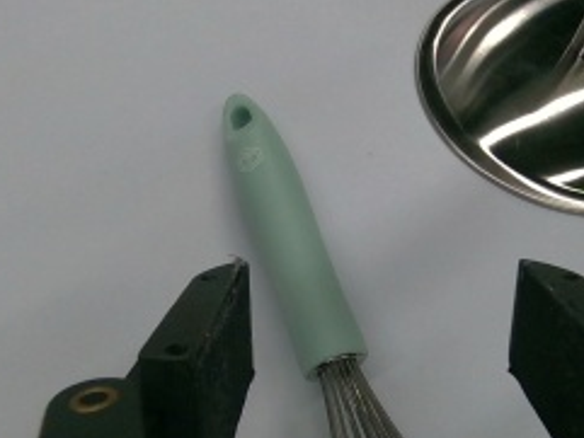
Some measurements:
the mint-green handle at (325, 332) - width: 0.022 m
